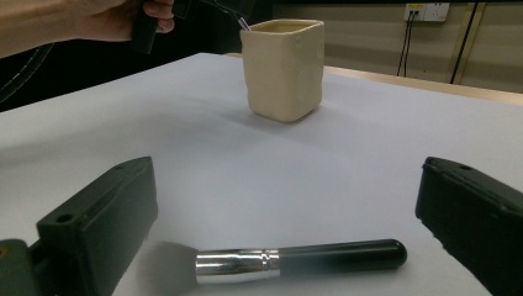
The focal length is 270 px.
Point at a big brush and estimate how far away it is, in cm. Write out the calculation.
Location: (296, 260)
Edge pixels: (141, 268), (399, 265)
Size in pixels = sqrt((399 - 141)^2 + (268 - 265)^2) = 258 px
Physical size: about 16.8 cm
Depth = focal length * physical size / size in pixels = 270 * 16.8 / 258 = 17.6 cm
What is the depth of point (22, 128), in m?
0.396
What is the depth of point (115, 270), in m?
0.065
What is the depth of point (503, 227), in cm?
6.2
